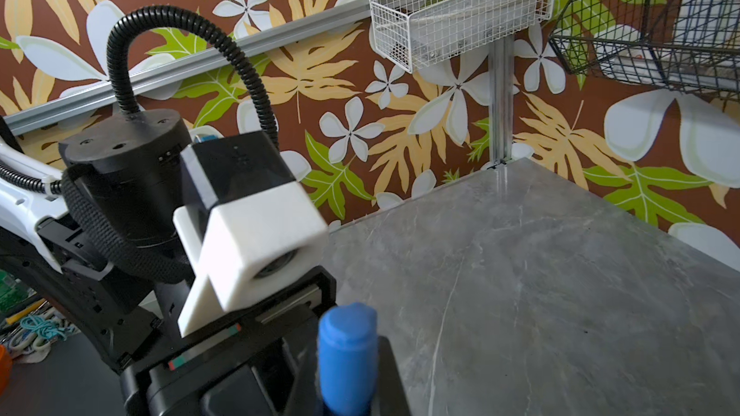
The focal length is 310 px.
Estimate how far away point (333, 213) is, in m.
0.776
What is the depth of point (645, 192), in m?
0.510
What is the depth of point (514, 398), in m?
0.375
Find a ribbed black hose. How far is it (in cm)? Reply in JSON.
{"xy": [156, 20], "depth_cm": 15.2}
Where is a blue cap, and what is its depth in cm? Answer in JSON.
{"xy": [347, 325], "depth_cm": 6.5}
